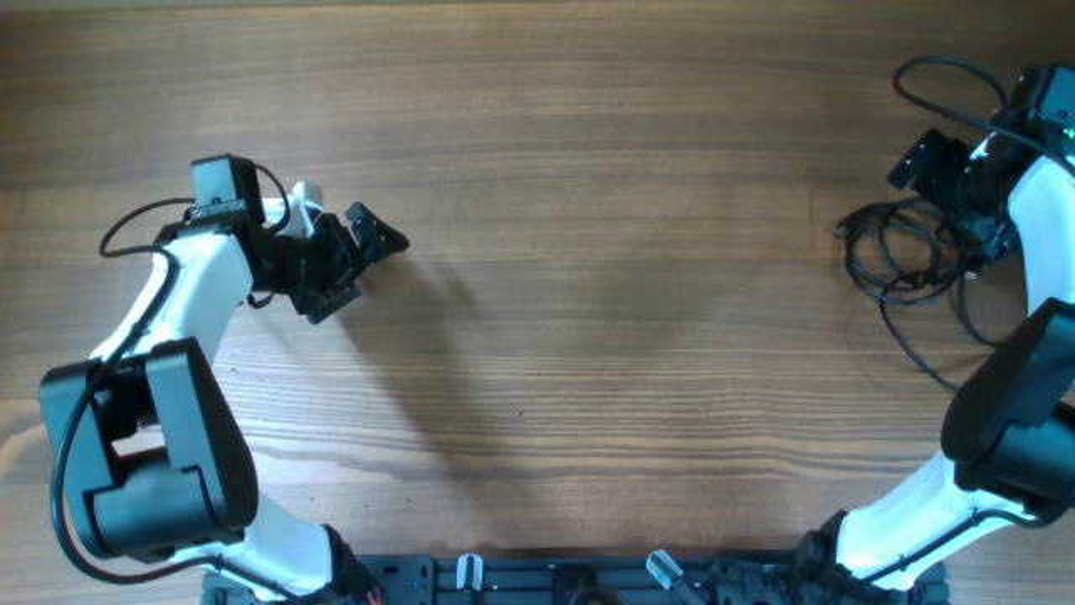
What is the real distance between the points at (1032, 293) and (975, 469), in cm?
13.6
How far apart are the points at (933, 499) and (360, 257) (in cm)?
55.6
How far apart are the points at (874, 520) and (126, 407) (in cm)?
57.5
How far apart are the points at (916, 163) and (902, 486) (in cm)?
35.8
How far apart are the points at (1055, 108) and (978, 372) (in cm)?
28.7
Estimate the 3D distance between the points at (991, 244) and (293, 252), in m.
0.698
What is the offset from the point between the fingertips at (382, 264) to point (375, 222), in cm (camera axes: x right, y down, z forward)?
0.5, -4.2, -6.2
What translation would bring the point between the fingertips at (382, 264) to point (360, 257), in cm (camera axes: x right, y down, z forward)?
-0.3, -0.2, -9.8
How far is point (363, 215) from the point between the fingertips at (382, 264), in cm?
10.1
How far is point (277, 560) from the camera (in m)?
0.588
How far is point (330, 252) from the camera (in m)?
0.790
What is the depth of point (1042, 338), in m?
0.450
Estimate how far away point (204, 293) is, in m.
0.552
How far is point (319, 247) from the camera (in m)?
0.787
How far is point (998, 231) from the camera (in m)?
0.769
